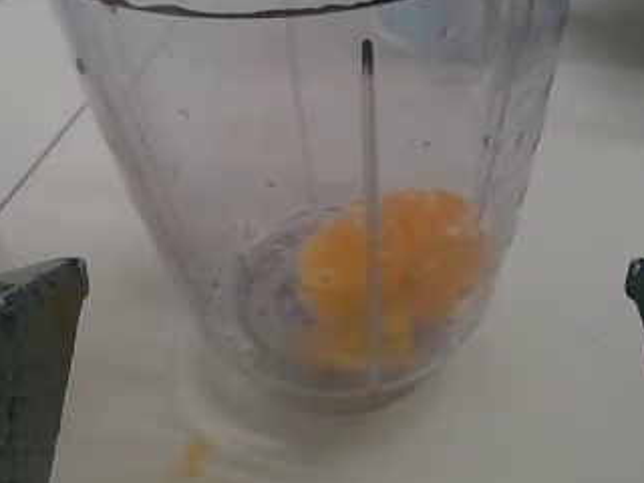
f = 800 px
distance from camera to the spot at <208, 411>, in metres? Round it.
That's 0.26 metres.
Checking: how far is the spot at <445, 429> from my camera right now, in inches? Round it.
About 10 inches.
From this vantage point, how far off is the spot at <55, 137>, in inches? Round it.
It's 15 inches away.
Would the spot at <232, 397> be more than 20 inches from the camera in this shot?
Nope.
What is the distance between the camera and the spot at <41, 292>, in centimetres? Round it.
Roughly 8 centimetres.
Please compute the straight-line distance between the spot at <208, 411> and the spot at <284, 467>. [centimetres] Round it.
Just about 3 centimetres.
